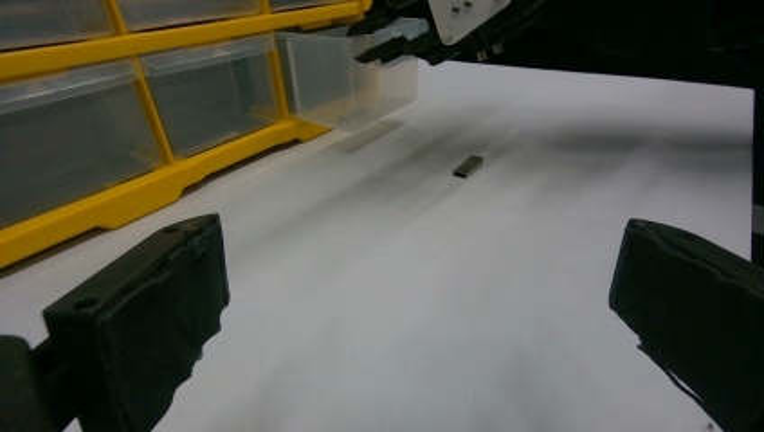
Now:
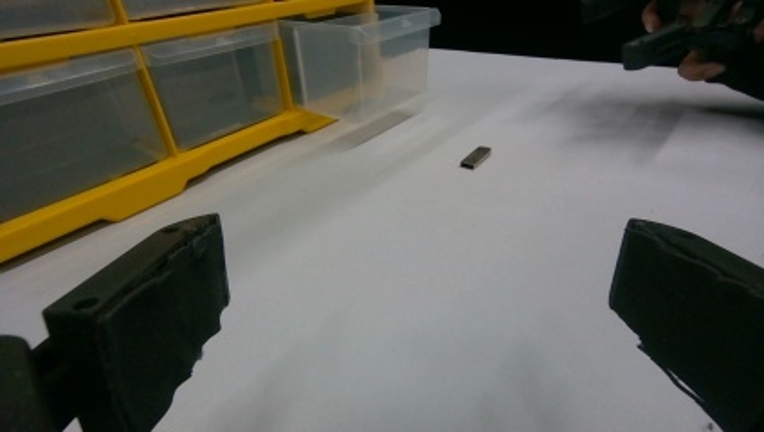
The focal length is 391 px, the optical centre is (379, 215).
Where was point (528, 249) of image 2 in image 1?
[519, 255]
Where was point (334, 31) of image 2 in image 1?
[329, 43]
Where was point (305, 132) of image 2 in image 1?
[300, 141]
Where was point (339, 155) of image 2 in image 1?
[334, 164]
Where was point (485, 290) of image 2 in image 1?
[477, 295]
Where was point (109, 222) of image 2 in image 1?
[105, 229]
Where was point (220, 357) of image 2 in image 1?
[219, 362]
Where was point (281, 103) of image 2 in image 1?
[277, 112]
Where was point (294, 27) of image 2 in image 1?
[287, 38]
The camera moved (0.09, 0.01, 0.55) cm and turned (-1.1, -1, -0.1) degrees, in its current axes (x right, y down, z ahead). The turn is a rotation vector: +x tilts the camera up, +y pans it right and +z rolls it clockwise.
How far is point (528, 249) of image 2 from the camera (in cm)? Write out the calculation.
Same point in image 1: (519, 255)
Lens distortion: small
Corrected for the turn = (519, 255) rotated by (1.1, 1, 0.1) degrees = (526, 248)
Parallax in x = 526 - 528 = -2 px, too small to triangulate
Depth by eye ≈ 22.3 cm
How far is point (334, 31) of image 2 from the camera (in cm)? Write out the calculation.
Same point in image 1: (329, 43)
Lens distortion: small
Corrected for the turn = (329, 43) rotated by (1.1, 1, 0.1) degrees = (336, 34)
Parallax in y = 34 - 31 = 3 px, too small to triangulate
Depth by eye ≈ 30.7 cm
